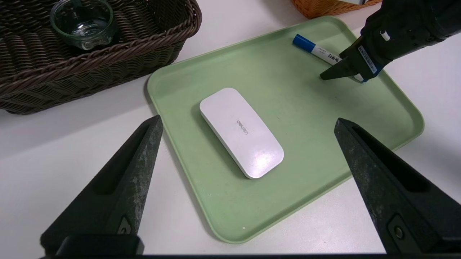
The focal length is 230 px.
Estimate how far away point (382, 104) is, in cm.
38.5
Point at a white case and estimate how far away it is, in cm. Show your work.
Location: (240, 130)
Edges: (214, 93), (269, 170)
Size in pixels = sqrt((269 - 214)^2 + (170 - 93)^2) = 95 px
Physical size ≈ 12.8 cm
Distance from the camera = focal length * physical size / size in pixels = 230 * 12.8 / 95 = 31.0 cm
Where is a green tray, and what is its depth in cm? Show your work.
Location: (261, 67)
Edges: (237, 43), (328, 191)
Size in pixels = sqrt((328 - 237)^2 + (191 - 43)^2) = 174 px
Physical size ≈ 27.0 cm
Distance from the camera = focal length * physical size / size in pixels = 230 * 27.0 / 174 = 35.7 cm
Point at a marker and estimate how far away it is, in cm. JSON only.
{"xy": [301, 41], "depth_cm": 39.9}
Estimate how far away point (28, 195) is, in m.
0.27
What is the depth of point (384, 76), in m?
0.40
